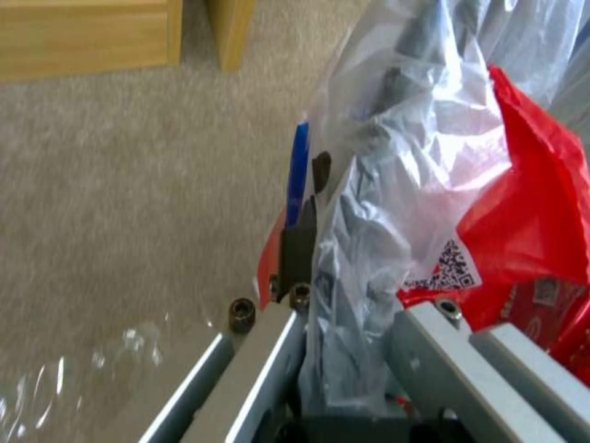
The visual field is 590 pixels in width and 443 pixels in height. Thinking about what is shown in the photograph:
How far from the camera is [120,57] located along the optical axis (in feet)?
1.22

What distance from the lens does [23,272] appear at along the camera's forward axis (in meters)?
0.30

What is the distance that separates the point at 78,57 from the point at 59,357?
0.25 m

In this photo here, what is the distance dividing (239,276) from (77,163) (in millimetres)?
211

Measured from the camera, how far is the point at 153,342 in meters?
0.34

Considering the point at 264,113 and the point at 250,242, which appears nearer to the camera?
the point at 250,242

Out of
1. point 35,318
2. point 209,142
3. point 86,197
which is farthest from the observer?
point 209,142

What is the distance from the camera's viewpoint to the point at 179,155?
0.39 m

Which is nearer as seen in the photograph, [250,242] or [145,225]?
[145,225]

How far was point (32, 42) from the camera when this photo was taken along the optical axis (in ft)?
1.03

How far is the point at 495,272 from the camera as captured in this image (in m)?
0.14

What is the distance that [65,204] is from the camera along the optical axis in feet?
1.08

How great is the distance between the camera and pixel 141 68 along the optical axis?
0.40 meters

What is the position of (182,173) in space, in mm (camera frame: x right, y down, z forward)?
(-144, -46, 385)

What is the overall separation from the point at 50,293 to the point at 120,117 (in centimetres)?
17.0

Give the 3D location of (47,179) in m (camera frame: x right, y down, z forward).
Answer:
(-0.272, -0.034, 0.327)

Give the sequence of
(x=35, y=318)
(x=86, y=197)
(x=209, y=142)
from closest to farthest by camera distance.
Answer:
(x=35, y=318) < (x=86, y=197) < (x=209, y=142)

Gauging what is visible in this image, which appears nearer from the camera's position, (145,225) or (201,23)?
(145,225)

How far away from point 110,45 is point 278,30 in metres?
0.25

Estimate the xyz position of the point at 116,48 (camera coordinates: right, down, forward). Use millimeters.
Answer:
(-216, -157, 361)

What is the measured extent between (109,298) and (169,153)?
0.482 ft

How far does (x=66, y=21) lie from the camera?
0.31 meters

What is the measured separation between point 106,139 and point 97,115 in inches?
1.01
